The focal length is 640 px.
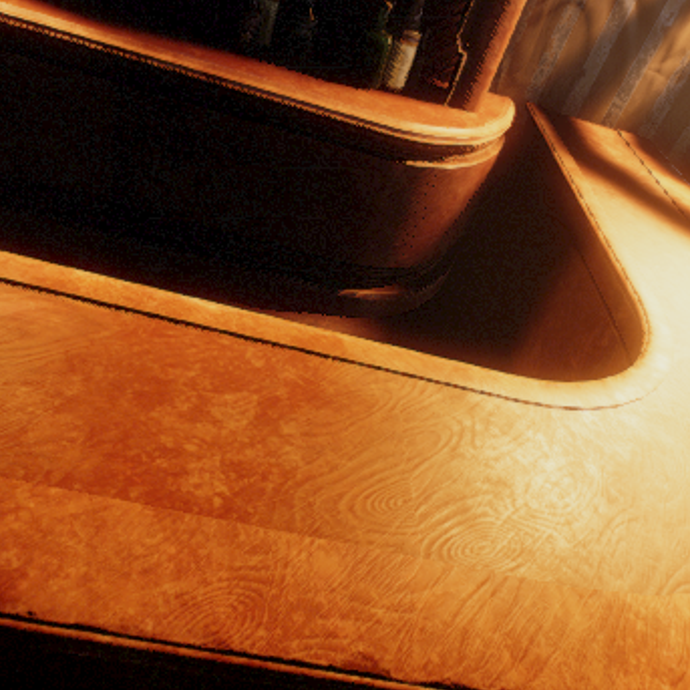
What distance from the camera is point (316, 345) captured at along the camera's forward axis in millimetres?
1386

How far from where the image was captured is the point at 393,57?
2.71 metres

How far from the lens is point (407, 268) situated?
3164 millimetres

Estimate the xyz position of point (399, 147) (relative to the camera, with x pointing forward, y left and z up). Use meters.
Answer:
(2.64, -0.23, 0.83)

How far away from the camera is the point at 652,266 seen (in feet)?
7.23

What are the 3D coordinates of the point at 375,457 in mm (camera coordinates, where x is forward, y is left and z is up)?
(1213, -56, -207)

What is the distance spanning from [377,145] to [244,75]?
597mm

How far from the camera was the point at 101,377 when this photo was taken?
1169mm

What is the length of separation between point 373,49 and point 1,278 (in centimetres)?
195

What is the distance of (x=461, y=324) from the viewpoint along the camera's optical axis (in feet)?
11.0

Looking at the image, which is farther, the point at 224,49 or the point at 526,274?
the point at 526,274

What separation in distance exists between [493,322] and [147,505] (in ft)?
7.99

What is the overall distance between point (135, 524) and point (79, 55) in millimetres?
2121

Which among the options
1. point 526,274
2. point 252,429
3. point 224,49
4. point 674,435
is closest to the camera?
point 252,429

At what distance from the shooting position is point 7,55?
239cm

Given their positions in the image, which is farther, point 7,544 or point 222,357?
point 222,357

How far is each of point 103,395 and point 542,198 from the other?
89.9 inches

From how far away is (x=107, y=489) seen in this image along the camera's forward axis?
3.31 feet

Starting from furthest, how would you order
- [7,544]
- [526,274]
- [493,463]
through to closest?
[526,274]
[493,463]
[7,544]

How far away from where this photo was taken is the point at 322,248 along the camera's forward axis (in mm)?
2916

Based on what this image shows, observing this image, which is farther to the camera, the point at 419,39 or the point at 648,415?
the point at 419,39

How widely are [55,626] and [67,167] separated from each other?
230 centimetres

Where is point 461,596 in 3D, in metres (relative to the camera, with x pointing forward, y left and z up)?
(1.04, -0.18, -0.39)
